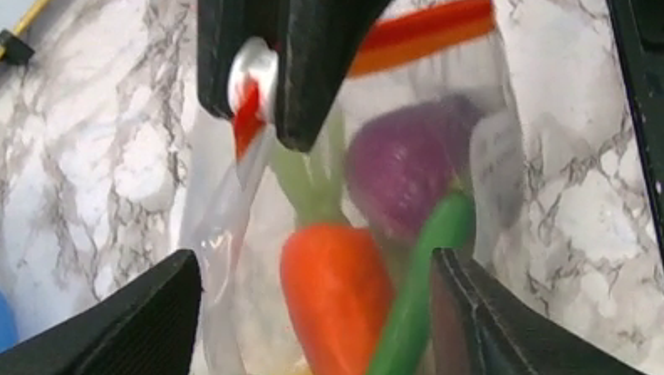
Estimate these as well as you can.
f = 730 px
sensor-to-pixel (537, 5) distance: 495 millimetres.
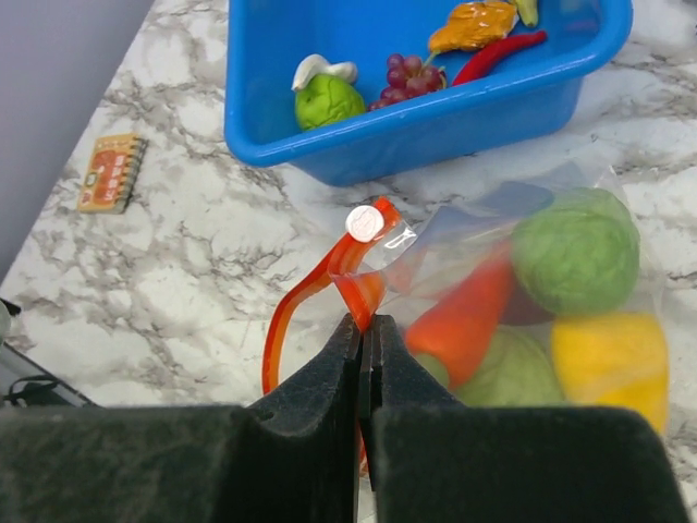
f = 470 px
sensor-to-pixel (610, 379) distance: 262 millimetres.
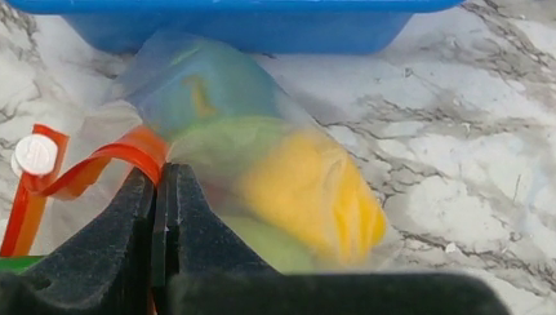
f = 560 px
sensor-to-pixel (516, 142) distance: 433 millimetres.
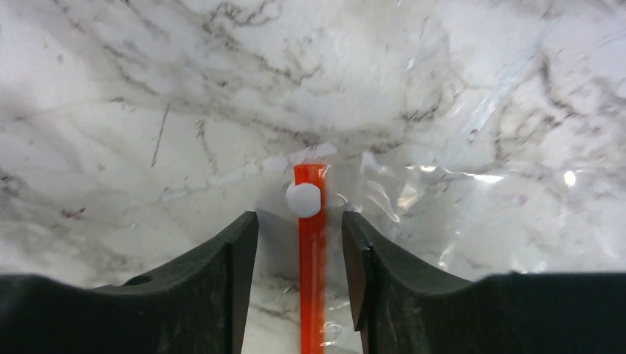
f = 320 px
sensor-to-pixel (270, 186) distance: 151 millimetres.
